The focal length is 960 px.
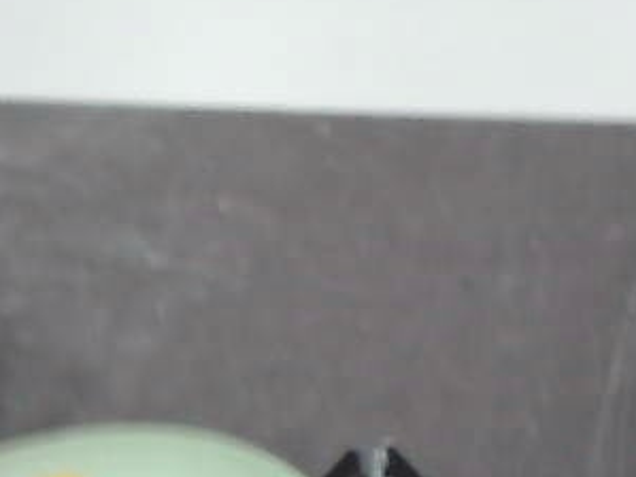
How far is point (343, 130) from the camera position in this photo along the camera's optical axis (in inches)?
30.20

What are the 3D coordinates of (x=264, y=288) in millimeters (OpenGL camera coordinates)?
(-30, -29, -546)

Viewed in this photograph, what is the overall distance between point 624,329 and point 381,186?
22.8 centimetres

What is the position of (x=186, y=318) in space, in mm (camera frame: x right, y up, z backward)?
(-71, -43, -521)

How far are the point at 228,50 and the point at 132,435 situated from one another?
0.481 metres

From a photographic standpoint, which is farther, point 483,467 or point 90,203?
point 90,203

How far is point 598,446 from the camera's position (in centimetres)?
40.5

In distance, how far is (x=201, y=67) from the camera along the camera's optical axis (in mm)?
824

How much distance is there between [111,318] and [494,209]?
256 millimetres

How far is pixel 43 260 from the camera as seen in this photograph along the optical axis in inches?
23.19

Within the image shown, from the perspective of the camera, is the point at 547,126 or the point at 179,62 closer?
the point at 547,126

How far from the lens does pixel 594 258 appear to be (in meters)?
0.557

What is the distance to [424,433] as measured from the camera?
420 mm

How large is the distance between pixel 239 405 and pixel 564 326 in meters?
0.174

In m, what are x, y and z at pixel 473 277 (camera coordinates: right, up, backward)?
(0.089, -0.022, -0.543)

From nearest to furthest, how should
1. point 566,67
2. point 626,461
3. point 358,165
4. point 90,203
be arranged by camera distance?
point 626,461, point 90,203, point 358,165, point 566,67

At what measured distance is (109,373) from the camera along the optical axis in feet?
1.562

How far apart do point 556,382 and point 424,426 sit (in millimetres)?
72

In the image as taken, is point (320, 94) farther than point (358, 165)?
Yes

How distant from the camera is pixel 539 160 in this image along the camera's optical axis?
694mm

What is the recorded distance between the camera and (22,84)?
86.8cm

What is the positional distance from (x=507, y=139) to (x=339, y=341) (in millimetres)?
309

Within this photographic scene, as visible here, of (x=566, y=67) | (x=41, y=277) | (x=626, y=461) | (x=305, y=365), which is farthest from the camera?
(x=566, y=67)
